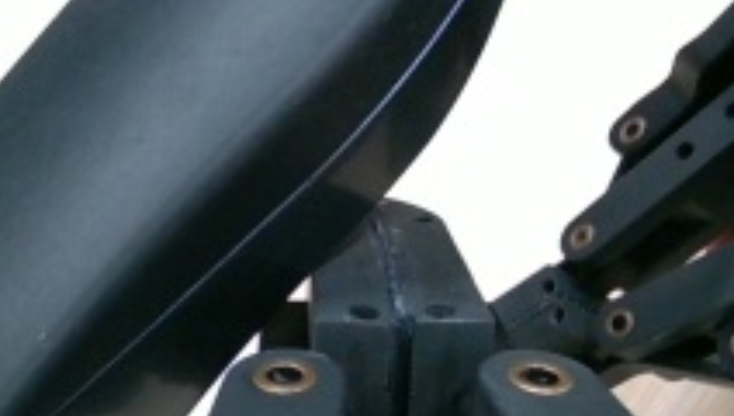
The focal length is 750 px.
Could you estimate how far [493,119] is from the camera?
270mm

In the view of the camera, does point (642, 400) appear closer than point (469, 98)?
Yes

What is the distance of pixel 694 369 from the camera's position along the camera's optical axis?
127 millimetres

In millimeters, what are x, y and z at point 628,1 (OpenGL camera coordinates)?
(106, 84, -322)

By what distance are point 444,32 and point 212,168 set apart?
1.59 inches

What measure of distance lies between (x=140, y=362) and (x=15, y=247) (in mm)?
26

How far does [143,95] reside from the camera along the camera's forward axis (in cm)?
9.8

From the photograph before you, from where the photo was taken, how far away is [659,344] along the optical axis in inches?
4.97

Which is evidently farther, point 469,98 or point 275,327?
point 469,98

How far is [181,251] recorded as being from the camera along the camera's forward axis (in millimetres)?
80

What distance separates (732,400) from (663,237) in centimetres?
7.4

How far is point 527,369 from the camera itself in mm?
79

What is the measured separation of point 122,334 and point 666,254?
105mm

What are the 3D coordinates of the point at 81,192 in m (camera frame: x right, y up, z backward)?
(-0.036, 0.002, -0.094)

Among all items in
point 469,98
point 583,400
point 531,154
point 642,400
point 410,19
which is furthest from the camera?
point 469,98

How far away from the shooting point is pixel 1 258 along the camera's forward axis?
0.303 feet

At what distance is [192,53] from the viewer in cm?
9.9

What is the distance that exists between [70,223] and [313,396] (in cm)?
4.1

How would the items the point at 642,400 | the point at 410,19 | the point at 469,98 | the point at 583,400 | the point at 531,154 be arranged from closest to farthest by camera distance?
the point at 583,400
the point at 410,19
the point at 642,400
the point at 531,154
the point at 469,98

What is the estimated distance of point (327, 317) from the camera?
0.084 m

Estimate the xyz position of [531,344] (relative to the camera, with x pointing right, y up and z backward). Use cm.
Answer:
(3.1, -2.6, -14.2)

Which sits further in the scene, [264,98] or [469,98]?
[469,98]

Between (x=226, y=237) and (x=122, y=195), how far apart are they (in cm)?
1.8
